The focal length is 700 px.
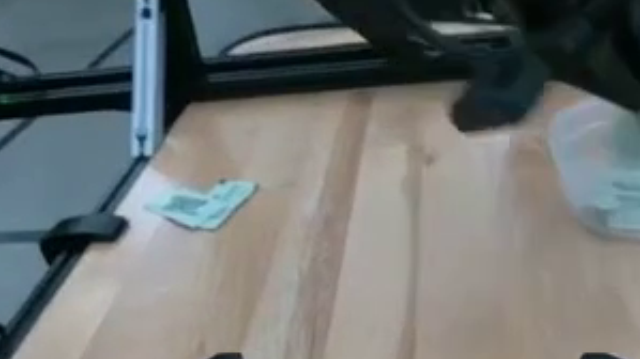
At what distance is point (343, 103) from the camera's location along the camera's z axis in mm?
631

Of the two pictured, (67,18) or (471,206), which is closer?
(471,206)

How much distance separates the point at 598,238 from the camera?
40.3 cm

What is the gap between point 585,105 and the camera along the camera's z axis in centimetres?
43.6

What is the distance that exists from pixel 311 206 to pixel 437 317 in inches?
5.84

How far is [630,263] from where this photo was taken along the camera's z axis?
37.9 cm

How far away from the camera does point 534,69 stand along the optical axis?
1.104 feet

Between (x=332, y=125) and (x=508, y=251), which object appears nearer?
(x=508, y=251)

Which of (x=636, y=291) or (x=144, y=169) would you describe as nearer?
(x=636, y=291)

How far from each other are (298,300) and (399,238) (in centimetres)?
8.0

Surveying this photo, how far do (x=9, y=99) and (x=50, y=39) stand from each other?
2.611 meters

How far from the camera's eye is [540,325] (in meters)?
0.346

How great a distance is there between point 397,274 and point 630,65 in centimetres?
17.2

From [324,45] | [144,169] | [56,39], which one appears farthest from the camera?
[56,39]

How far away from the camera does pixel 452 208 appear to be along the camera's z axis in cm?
45.4

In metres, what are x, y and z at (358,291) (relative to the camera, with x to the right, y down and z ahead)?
(0.022, 0.065, 0.393)

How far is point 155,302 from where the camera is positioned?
41.2 centimetres

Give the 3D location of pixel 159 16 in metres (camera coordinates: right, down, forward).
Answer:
(-0.140, -0.141, 0.632)

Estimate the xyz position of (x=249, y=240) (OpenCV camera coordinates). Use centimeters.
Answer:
(-4.6, 4.1, 45.6)

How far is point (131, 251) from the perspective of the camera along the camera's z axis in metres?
0.467

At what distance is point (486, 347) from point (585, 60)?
154 millimetres

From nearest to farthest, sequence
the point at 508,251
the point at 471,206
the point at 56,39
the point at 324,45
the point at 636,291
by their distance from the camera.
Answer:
the point at 636,291 < the point at 508,251 < the point at 471,206 < the point at 324,45 < the point at 56,39

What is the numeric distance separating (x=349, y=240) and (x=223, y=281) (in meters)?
0.083
